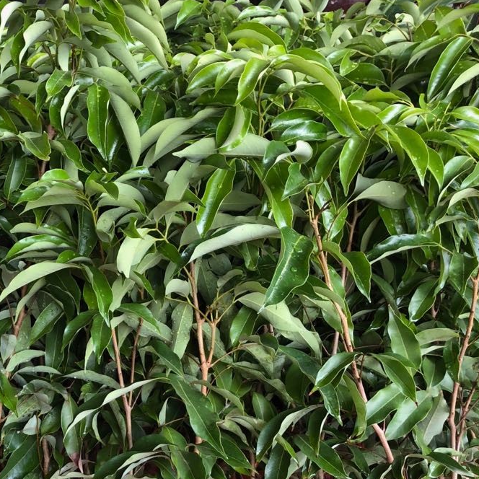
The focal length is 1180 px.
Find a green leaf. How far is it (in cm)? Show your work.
Pixel: (290, 267)
Endpoints: (277, 303), (301, 234)
Apparent size = sqrt((301 - 277)^2 + (303 - 234)^2) = 73 px
True size: about 7.2 cm
Depth = focal length * true size / apparent size = 1180 * 7.2 / 73 = 116.4 cm
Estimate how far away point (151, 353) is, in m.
1.361
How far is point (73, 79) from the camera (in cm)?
124.9
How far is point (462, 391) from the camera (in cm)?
139.7
